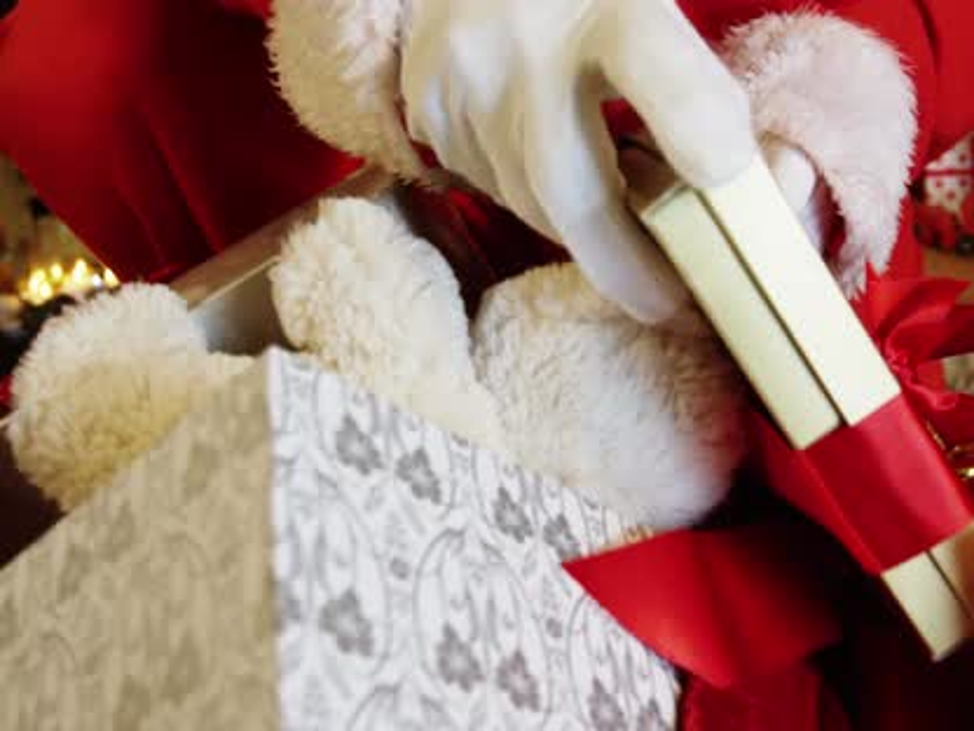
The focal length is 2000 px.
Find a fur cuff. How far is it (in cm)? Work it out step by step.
Position in the image: (837, 120)
Endpoints: (787, 15), (890, 256)
Size in the image = sqrt((890 - 787)^2 + (256 - 15)^2) = 262 px
Real size ≈ 14.3 cm
Distance = focal length * real size / size in the image = 2000 * 14.3 / 262 = 109.2 cm
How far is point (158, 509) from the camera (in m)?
1.009
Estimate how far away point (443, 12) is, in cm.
108.6
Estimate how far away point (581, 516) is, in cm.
110.7
